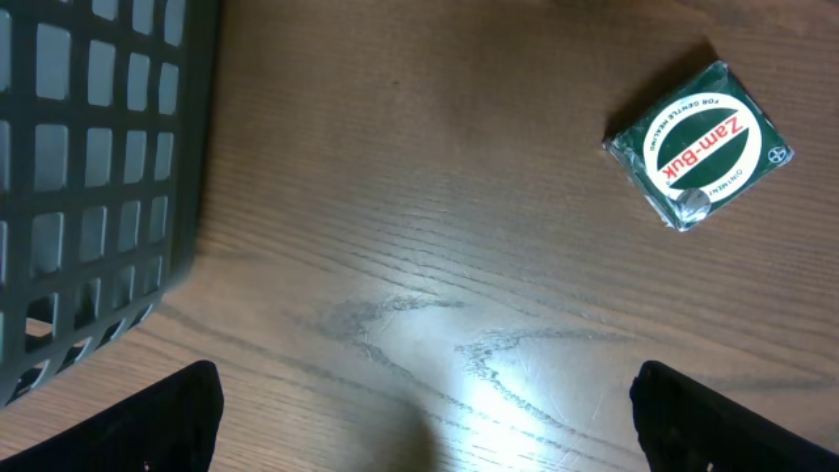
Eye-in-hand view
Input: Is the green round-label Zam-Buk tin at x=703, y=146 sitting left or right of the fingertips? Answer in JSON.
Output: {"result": "right"}
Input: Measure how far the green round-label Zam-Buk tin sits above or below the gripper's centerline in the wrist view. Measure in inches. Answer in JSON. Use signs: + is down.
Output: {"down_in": -0.8}
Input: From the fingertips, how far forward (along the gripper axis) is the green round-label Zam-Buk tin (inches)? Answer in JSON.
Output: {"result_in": 5.6}
